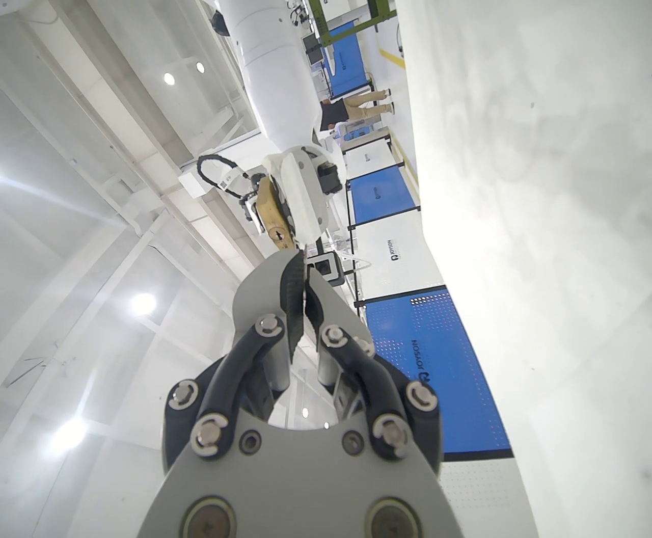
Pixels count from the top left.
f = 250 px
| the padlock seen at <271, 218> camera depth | 0.14 m. |
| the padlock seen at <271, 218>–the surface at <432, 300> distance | 2.59 m. |
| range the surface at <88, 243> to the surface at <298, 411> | 4.24 m. |
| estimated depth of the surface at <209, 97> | 4.40 m. |
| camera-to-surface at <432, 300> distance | 2.39 m. |
